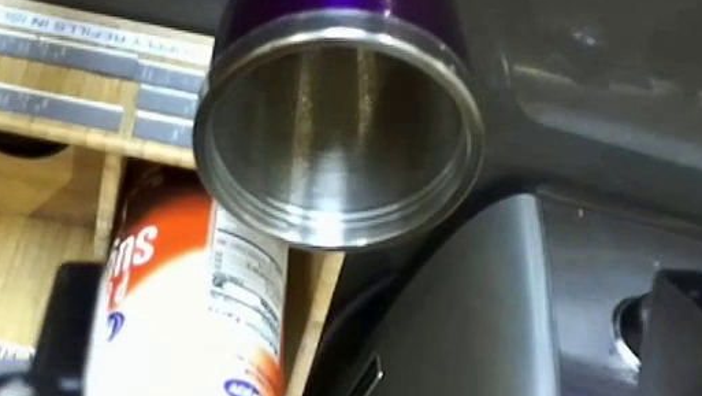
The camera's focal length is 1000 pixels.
**Question:** From this vantage point, how far off is the spot at (695, 99)?
**Answer:** 18.9 inches

**Question:** From this vantage point, how far off is the spot at (153, 111)?
**Answer:** 15.9 inches

**Question:** From this vantage point, how far off is the spot at (604, 248)?
**Answer:** 18.0 inches

**Question:** From this vantage point, how far off is the spot at (650, 355)?
**Answer:** 6.7 inches

